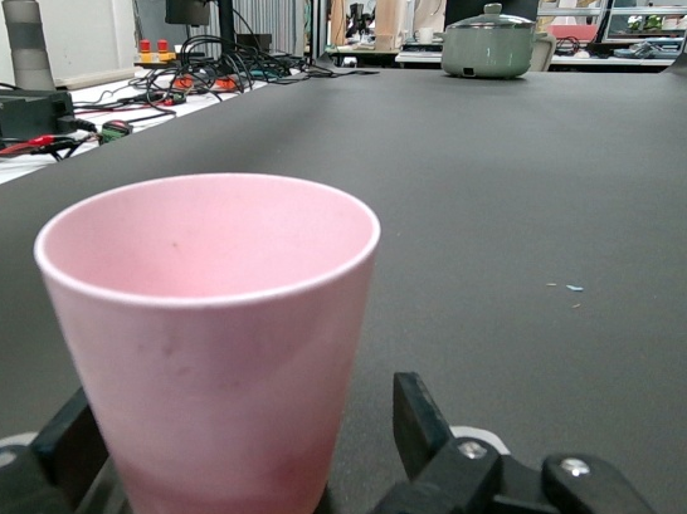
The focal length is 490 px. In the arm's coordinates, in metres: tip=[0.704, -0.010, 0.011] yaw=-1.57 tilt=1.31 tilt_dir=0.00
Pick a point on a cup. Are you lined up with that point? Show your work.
Cup: at (199, 363)
Where the gripper would land if lowered straight down: (257, 408)
Error right in the image ≈ -0.003 m
Error up in the image ≈ -0.064 m (measured in the arm's xy plane; from this camera angle, the point appears above the landing spot)
Image right, in the arm's axes = (cos(yaw), sin(yaw)) = (cos(-1.57), sin(-1.57)) = (0.001, -1.000)
Image up, in the arm's axes = (-sin(yaw), cos(yaw)) = (1.000, 0.001)
Move = error right × image right + error up × image up = -0.003 × (0.001, -1.000) + (-0.064) × (1.000, 0.001) = (-0.064, 0.003) m
Target = tip + move = (0.704, -0.010) + (-0.064, 0.003) = (0.640, -0.007) m
Distance to move = √((-0.064)² + 0.003²) = 0.064 m
Lined up (within 0.02 m)? 0.064 ≥ 0.02, so no
